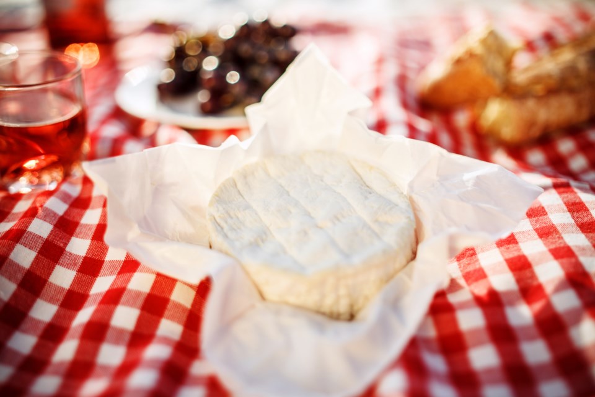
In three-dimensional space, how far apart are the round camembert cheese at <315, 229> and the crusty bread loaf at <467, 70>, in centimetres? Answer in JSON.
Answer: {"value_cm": 22.6}
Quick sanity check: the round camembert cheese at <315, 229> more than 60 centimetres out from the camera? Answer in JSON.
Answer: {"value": false}
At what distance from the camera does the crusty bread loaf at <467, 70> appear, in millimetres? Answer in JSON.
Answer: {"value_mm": 525}
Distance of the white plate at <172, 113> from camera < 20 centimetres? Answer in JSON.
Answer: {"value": false}
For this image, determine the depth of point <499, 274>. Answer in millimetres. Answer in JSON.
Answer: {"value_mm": 377}
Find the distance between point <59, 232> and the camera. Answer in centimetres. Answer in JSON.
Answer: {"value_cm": 40.2}
